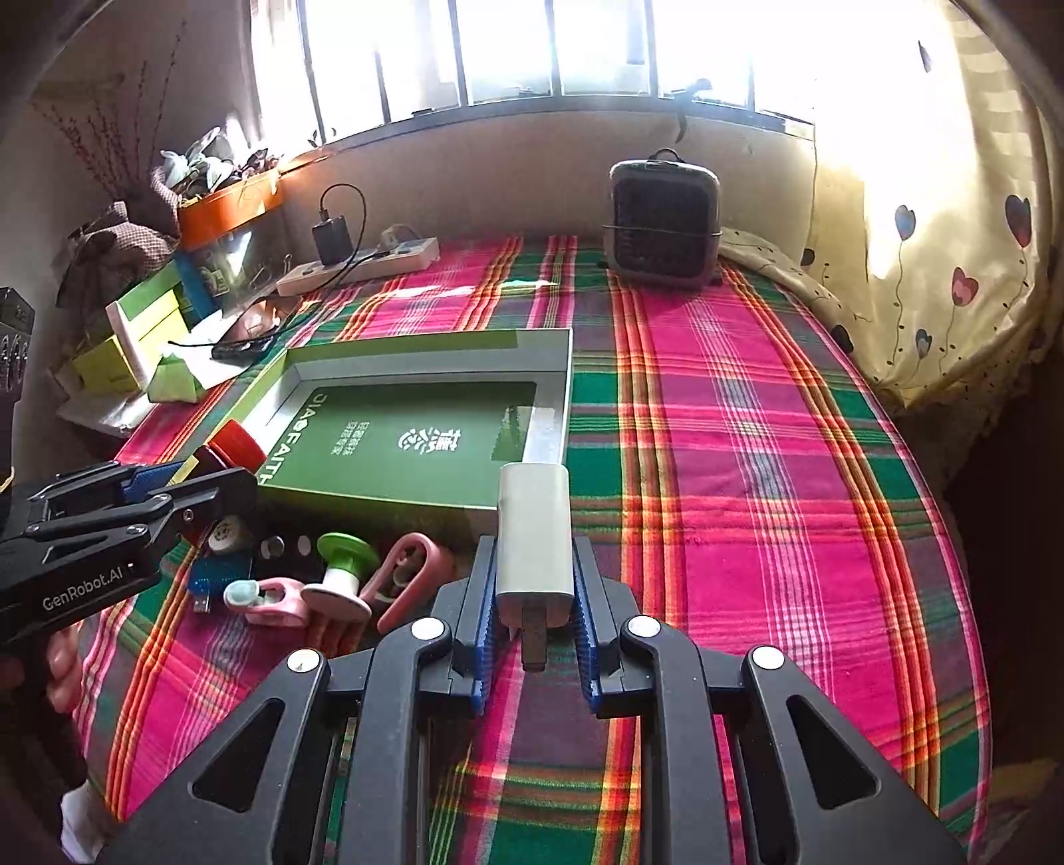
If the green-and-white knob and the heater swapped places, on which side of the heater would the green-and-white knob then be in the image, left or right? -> Right
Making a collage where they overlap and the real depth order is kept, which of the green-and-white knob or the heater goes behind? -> The heater
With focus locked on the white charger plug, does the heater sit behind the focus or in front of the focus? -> Behind the focus
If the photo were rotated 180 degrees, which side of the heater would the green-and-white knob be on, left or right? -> Right
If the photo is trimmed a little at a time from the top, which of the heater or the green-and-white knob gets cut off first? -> The heater
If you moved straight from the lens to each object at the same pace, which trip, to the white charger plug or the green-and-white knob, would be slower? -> The green-and-white knob
